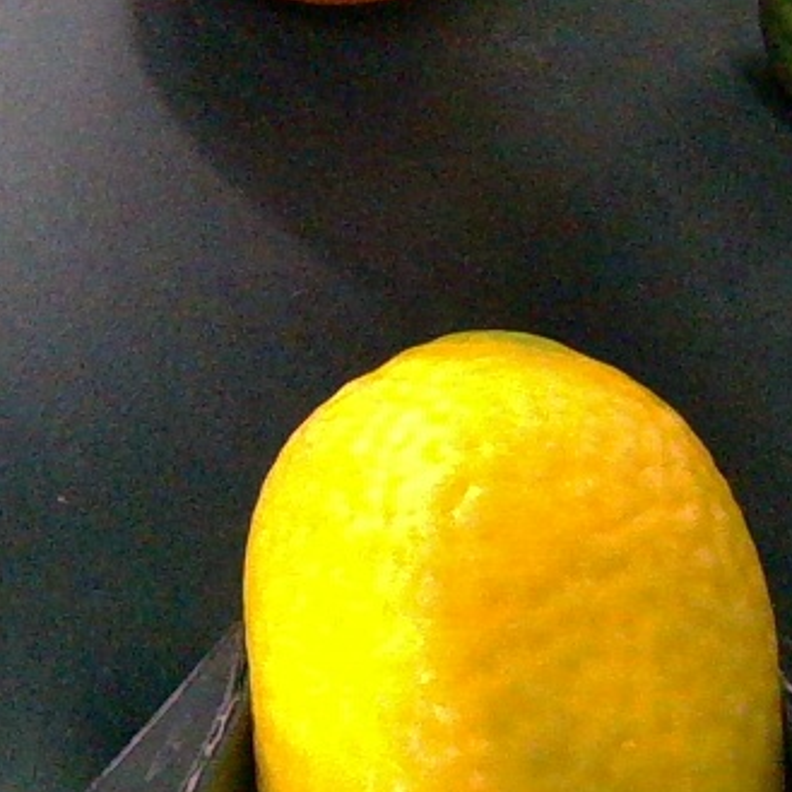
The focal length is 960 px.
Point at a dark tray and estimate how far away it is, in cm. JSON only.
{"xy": [32, 215], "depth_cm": 15.4}
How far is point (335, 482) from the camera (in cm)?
8.2
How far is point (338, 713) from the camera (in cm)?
7.6
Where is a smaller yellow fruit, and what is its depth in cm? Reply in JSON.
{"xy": [509, 619], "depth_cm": 7.4}
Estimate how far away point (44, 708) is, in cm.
12.7
